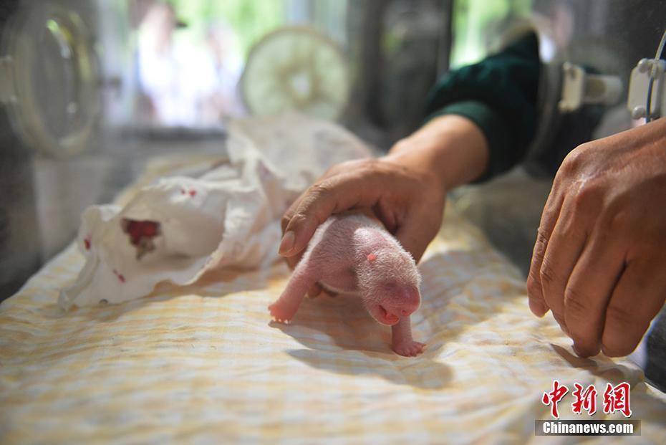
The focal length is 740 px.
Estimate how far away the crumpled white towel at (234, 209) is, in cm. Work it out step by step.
Edges: (62, 305), (349, 131)
Actual size ≈ 25.9 cm
Size in the image = √((349 - 62)² + (305 - 131)²) = 336 px
Depth = focal length × actual size / size in the image = 740 × 25.9 / 336 = 57.0 cm
